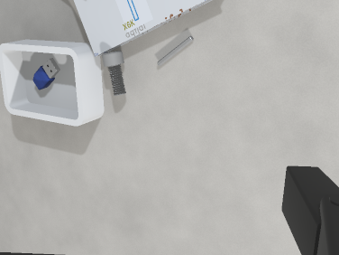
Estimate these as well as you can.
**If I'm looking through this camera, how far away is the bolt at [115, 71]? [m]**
Looks like 0.383 meters.

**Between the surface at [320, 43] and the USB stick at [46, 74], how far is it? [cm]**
22.6 centimeters

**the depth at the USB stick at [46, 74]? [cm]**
About 42.8 centimeters from the camera.

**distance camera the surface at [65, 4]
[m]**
About 0.409 meters.

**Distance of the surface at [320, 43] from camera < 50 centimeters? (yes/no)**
Yes

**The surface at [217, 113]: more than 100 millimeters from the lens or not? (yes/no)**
Yes

